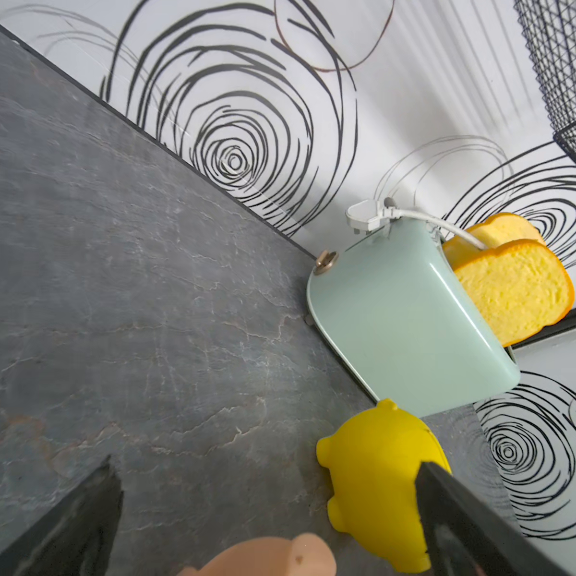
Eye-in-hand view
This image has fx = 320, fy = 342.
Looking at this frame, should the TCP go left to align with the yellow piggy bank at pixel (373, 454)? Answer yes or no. no
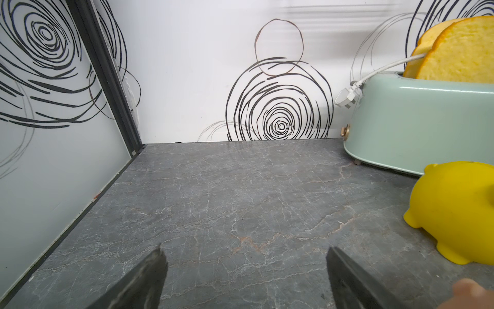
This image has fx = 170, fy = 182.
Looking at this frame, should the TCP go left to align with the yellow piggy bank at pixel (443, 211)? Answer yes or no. no
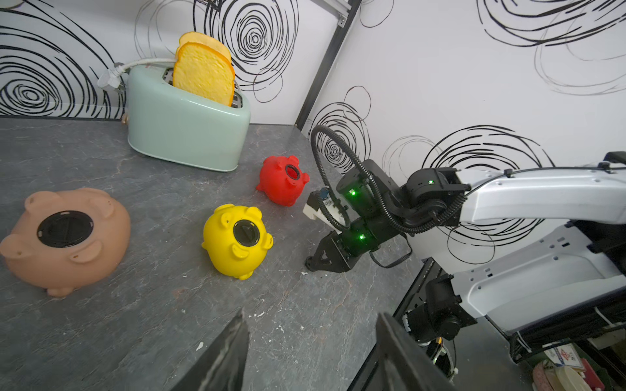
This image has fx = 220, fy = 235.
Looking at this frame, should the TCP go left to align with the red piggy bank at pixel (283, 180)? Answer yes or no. yes
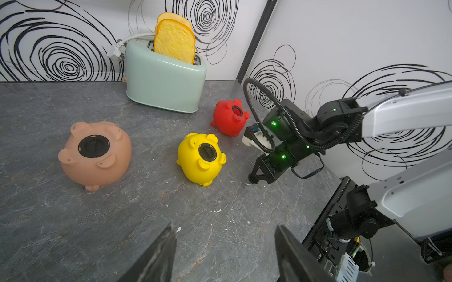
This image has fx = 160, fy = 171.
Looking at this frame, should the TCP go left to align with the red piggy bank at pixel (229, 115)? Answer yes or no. no
